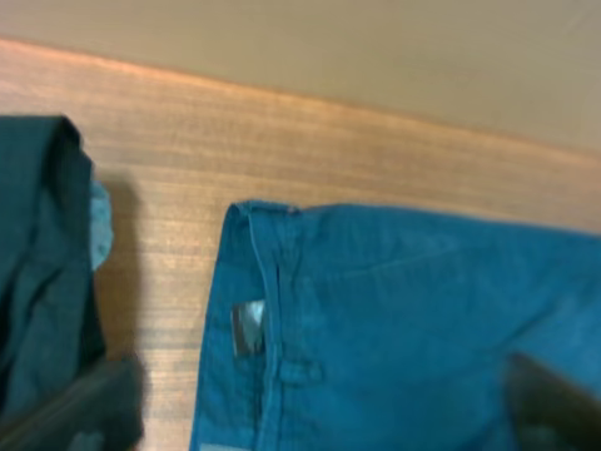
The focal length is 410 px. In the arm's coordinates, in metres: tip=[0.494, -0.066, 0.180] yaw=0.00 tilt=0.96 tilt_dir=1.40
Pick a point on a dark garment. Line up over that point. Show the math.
Dark garment: at (11, 333)
Where the gripper would land: (247, 412)
Gap right in the picture ≈ -0.126 m
Gap up in the picture ≈ 0.030 m
Picture right, in the arm's axes = (cos(yaw), sin(yaw)) = (cos(0.00), sin(0.00)) = (1.000, 0.000)
Picture up, in the arm's axes = (-sin(yaw), cos(yaw)) = (0.000, 1.000)
Move = gap right · picture right + gap up · picture up = -0.126 · (1.000, 0.000) + 0.030 · (0.000, 1.000) = (-0.126, 0.030) m
New position = tip + move = (0.494, -0.066) + (-0.126, 0.030) = (0.368, -0.036) m
Length of the move = √((-0.126)² + 0.030²) = 0.130 m
Already lined up (within 0.02 m)? 0.130 ≥ 0.02, so no
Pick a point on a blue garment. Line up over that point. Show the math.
Blue garment: at (410, 293)
Where the gripper would land: (247, 412)
Gap right in the picture ≈ 0.118 m
Gap up in the picture ≈ 0.089 m
Picture right, in the arm's axes = (cos(yaw), sin(yaw)) = (cos(0.00), sin(0.00)) = (1.000, 0.000)
Picture up, in the arm's axes = (-sin(yaw), cos(yaw)) = (0.000, 1.000)
Move = gap right · picture right + gap up · picture up = 0.118 · (1.000, 0.000) + 0.089 · (0.000, 1.000) = (0.118, 0.089) m
New position = tip + move = (0.494, -0.066) + (0.118, 0.089) = (0.612, 0.023) m
Length of the move = √(0.118² + 0.089²) = 0.148 m
Already lined up (within 0.02 m)? 0.148 ≥ 0.02, so no
